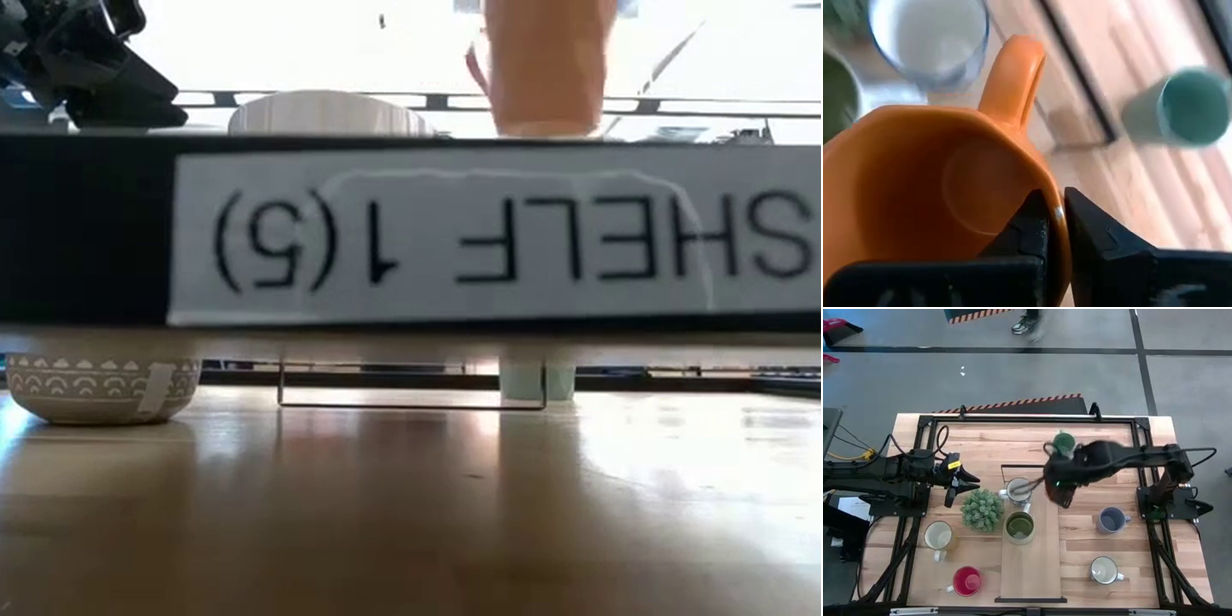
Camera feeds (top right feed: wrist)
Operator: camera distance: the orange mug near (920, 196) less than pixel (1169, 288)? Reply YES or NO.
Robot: NO
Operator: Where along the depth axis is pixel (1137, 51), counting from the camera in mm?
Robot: 386 mm
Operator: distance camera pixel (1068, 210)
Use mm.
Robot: 93 mm
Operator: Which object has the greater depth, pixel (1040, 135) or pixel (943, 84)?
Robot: pixel (1040, 135)
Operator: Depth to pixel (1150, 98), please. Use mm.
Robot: 302 mm
